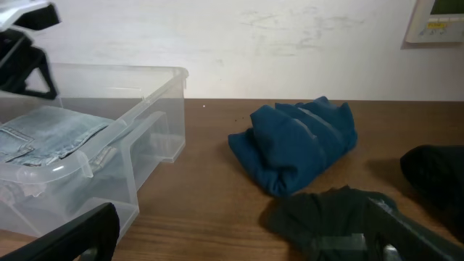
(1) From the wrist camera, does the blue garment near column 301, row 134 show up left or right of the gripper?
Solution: right
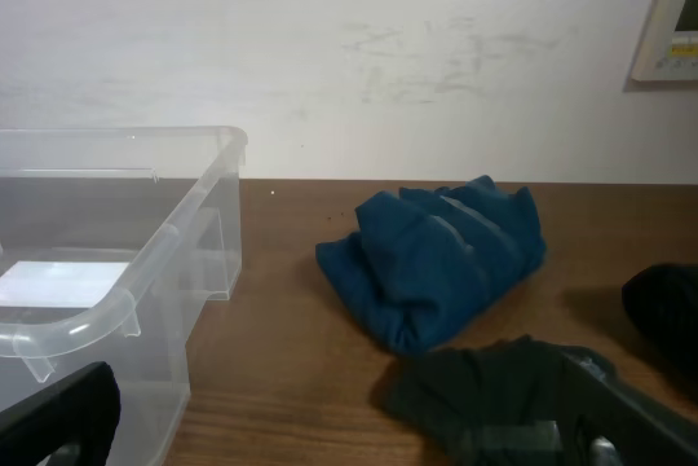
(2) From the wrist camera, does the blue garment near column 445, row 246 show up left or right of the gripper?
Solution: right
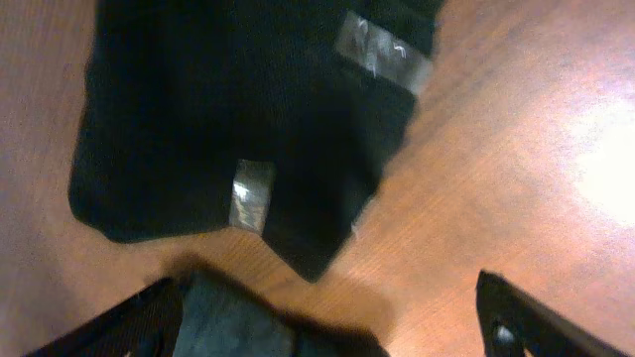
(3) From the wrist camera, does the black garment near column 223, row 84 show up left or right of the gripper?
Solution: left
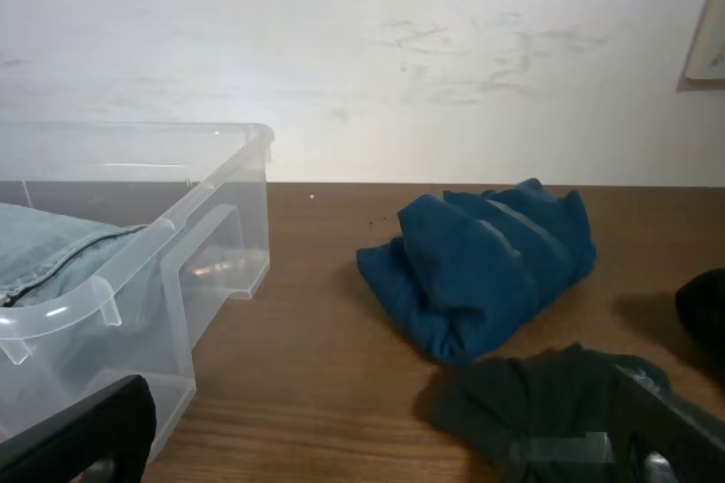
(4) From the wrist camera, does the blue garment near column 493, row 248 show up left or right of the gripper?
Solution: right
